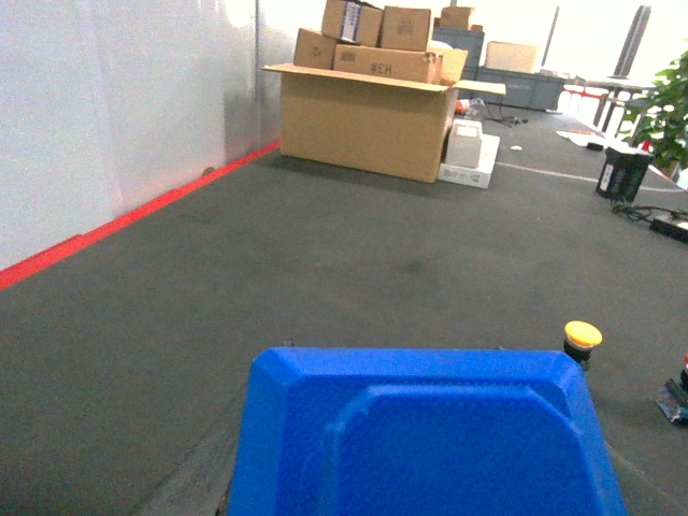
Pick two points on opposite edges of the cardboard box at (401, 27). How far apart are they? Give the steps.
True span ≈ 12.0 cm
Edge pixels: (383, 26), (430, 31)
Span in pixels = √((430 − 383)² + (31 − 26)²) = 47 px
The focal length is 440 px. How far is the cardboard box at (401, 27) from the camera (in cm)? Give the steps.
Depth = focal length × true span ÷ span in pixels = 440 × 12.0 ÷ 47 = 112.3 cm
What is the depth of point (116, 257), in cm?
70.3
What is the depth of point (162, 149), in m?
0.931
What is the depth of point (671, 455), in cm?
44.4
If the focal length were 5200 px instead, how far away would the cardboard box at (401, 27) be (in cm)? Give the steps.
Depth = focal length × true span ÷ span in pixels = 5200 × 12.0 ÷ 47 = 1327.7 cm
